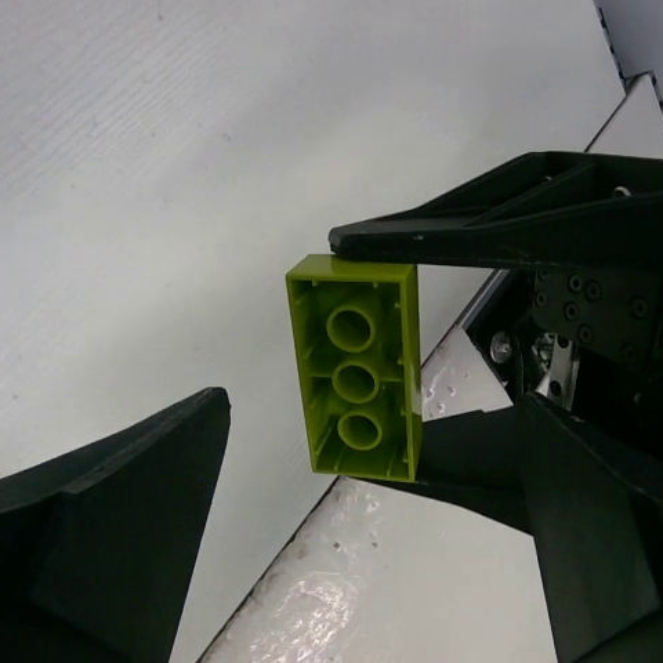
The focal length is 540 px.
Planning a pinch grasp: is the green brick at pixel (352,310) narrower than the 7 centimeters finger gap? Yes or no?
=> Yes
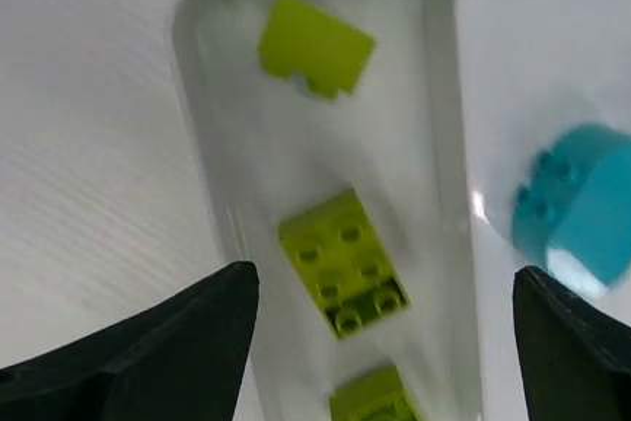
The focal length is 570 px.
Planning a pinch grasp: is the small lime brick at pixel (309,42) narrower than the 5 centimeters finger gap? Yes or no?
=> Yes
